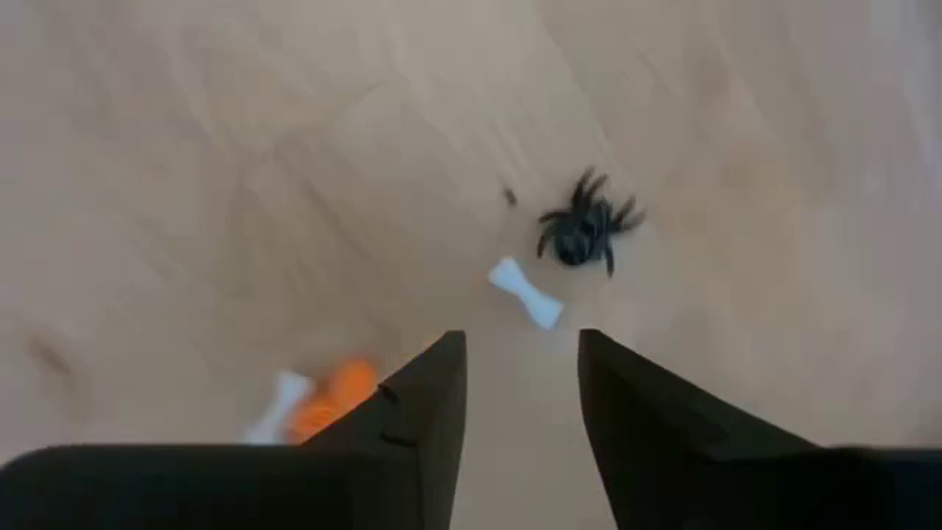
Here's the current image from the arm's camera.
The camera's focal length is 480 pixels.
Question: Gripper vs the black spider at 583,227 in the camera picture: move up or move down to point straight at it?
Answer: up

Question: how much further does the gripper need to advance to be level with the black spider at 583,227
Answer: 0.05 m

